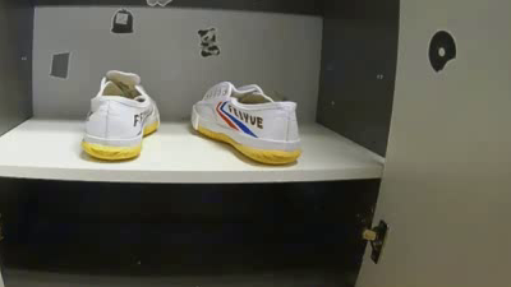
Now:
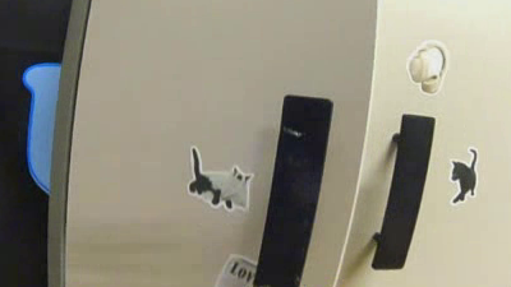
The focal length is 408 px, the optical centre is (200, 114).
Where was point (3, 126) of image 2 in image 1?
out of view
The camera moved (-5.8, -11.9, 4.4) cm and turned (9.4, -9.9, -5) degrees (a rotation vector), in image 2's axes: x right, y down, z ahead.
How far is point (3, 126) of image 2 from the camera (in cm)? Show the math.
Match in image 1: out of view, so can't triangulate
Estimated depth ≈ 73.0 cm
